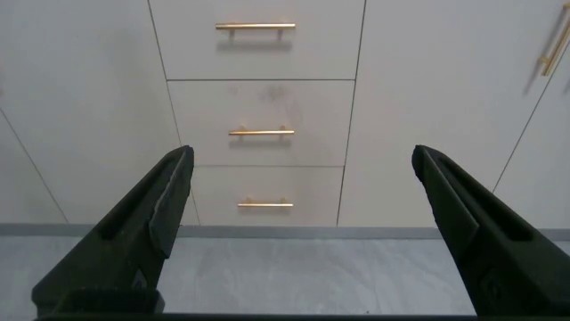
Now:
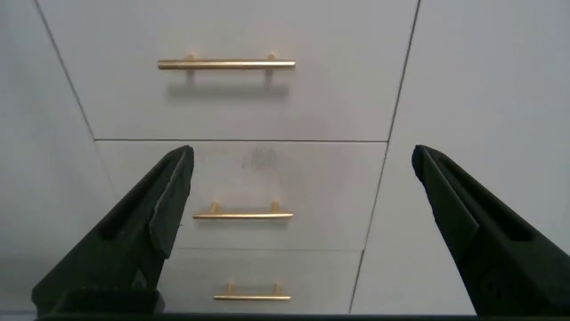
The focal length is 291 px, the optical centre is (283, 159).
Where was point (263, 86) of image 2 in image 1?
[276, 41]
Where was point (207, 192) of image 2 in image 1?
[237, 118]
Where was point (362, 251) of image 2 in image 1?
[344, 166]
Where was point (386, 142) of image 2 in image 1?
[354, 80]
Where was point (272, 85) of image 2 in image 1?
[281, 40]
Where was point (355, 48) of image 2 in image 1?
[331, 16]
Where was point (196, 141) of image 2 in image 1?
[232, 79]
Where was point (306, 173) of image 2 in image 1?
[303, 103]
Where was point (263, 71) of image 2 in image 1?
[276, 30]
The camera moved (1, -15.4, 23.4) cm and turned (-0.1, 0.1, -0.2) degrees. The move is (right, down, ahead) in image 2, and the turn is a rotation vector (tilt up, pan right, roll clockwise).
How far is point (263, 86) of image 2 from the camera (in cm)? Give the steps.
Same point in image 1: (276, 41)
Lens distortion: small
Without the rotation = (276, 41) rotated by (0.1, -0.1, 0.2) degrees = (276, 40)
Shift in y = 40 - 86 = -46 px
Pixels from centre = 40 - 159 = -119 px
Depth = (focal length * move down - pixels from centre * move ahead) / shift = (291 * (-15.4) - (-119) * 23.4) / (-46) = (-4481.4 - (-2784.6)) / (-46) = -1696.8 / (-46) = 36.9 cm
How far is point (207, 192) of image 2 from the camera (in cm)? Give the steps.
Same point in image 1: (237, 118)
Lens distortion: small
Without the rotation = (237, 118) rotated by (0.1, -0.1, 0.2) degrees = (237, 117)
Shift in y = 117 - 192 = -75 px
Pixels from centre = 117 - 159 = -42 px
Depth = (focal length * move down - pixels from centre * move ahead) / shift = (291 * (-15.4) - (-42) * 23.4) / (-75) = (-4481.4 - (-982.8)) / (-75) = -3498.6 / (-75) = 46.6 cm
